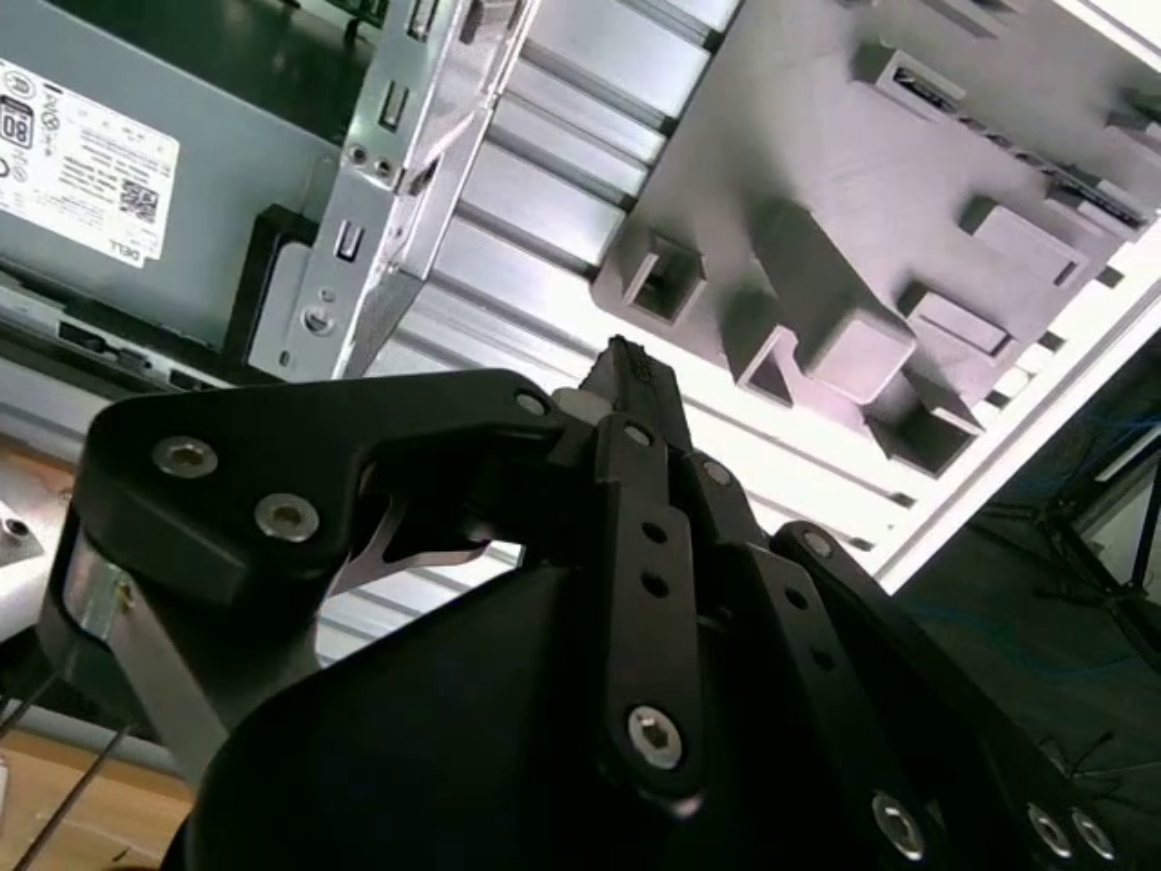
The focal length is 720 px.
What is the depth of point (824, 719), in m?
0.074
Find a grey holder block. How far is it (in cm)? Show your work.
Pixel: (909, 82)
Edge pixels: (858, 51), (955, 111)
Apparent size = √((955 - 858)² + (111 - 51)²) = 114 px
True size ≈ 4.9 cm
Distance from the camera = focal length × true size / apparent size = 720 × 4.9 / 114 = 30.9 cm
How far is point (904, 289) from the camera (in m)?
0.359
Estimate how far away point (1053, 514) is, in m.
1.292
